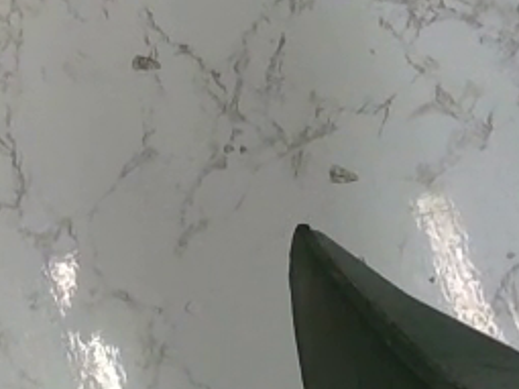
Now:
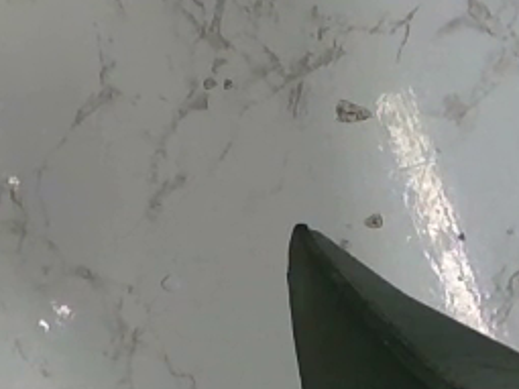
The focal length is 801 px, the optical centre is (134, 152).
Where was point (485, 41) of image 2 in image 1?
[450, 122]
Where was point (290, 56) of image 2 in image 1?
[292, 129]
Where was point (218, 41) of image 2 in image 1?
[236, 116]
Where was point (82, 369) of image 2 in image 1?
[118, 375]
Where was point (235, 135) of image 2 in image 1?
[247, 190]
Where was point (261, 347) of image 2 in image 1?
[265, 364]
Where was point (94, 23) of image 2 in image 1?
[139, 99]
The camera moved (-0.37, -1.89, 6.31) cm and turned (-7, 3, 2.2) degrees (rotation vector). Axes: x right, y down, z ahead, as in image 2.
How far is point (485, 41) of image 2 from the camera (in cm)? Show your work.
Same point in image 1: (450, 122)
Lens distortion: small
Corrected for the turn = (450, 122) rotated by (7, -3, -2.2) degrees = (403, 13)
Shift in x = 403 − 485 = -82 px
Pixels from centre = 403 − 134 = 269 px
Depth = (focal length × move right − pixels from centre × move ahead) ÷ shift = (801 × (-0.37) − 269 × 6.31) ÷ (-82) = (-296.37 − 1697.39) ÷ (-82) = -1993.76 ÷ (-82) = 24.3 cm
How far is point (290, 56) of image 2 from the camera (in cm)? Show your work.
Same point in image 1: (292, 129)
Lens distortion: small
Corrected for the turn = (292, 129) rotated by (7, -3, -2.2) degrees = (247, 26)
Shift in x = 247 − 290 = -43 px
Pixels from centre = 247 − 134 = 113 px
Depth = (focal length × move right − pixels from centre × move ahead) ÷ shift = (801 × (-0.37) − 113 × 6.31) ÷ (-43) = (-296.37 − 713.03) ÷ (-43) = -1009.4 ÷ (-43) = 23.5 cm
